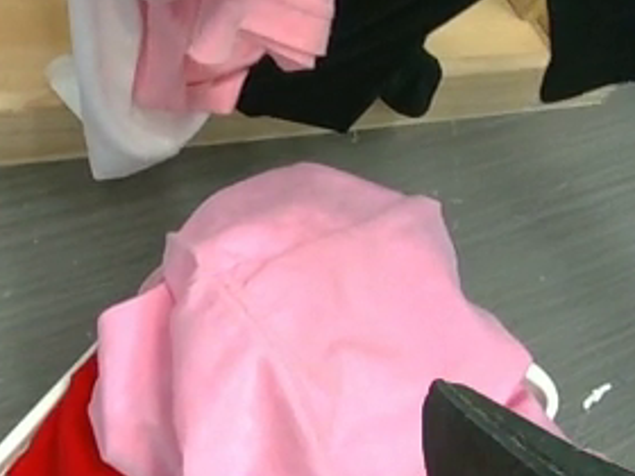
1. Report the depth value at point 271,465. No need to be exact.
~13 in
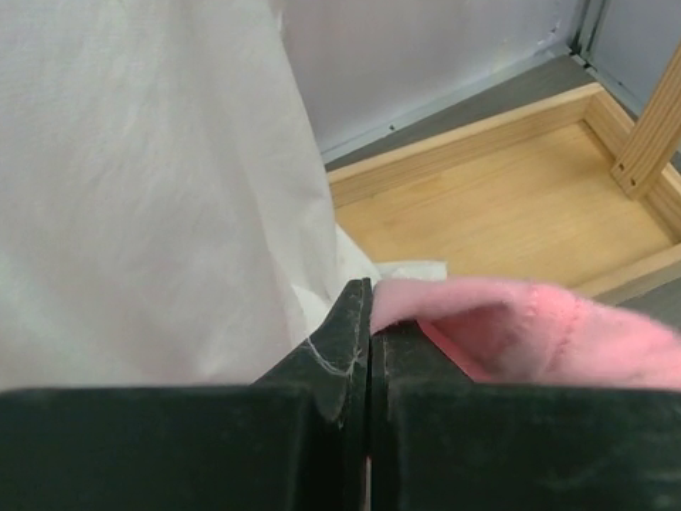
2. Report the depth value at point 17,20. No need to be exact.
~6 in
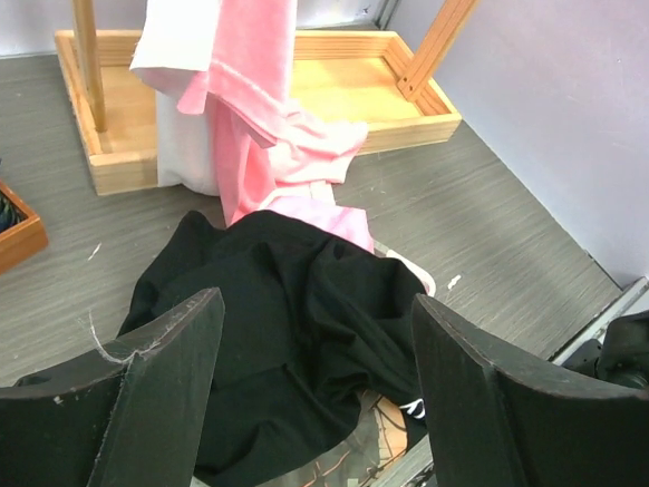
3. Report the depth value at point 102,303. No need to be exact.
~17 in
